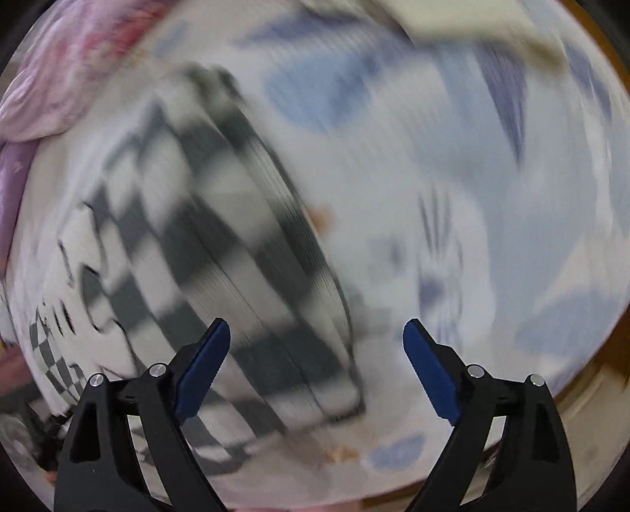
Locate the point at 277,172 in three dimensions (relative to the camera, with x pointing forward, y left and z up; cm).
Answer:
(13.0, 2.0, 4.6)

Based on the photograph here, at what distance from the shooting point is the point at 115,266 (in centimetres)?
15.4

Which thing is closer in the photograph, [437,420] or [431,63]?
[431,63]

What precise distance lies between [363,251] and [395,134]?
0.240 feet

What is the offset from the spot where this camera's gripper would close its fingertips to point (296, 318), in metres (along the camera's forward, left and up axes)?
(0.009, 0.011, -0.001)

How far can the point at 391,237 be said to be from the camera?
0.134 m

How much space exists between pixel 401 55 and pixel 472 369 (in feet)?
0.596

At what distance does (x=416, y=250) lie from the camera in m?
0.134

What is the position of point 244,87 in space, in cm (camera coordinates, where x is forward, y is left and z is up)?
(12.9, 4.6, 11.2)

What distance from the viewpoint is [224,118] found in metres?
0.131

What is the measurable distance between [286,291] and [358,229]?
5.4 cm

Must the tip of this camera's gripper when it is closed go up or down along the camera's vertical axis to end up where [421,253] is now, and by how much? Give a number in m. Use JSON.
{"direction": "up", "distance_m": 0.037}

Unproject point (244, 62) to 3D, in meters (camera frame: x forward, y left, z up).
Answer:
(0.127, 0.050, 0.137)

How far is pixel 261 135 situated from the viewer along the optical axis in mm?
131

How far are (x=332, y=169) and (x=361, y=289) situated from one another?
7.1cm

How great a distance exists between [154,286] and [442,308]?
202mm

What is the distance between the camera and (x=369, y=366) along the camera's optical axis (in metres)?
0.148

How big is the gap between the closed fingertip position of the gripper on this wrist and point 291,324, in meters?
0.018

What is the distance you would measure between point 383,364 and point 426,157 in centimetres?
13.6

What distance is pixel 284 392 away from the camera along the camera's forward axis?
14.4cm

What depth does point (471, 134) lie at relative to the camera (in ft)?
0.379

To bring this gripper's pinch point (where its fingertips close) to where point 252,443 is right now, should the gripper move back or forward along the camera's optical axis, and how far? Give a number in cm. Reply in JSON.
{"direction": "forward", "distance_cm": 2.8}

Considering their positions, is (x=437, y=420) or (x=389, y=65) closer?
(x=389, y=65)

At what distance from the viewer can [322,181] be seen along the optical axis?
131 millimetres
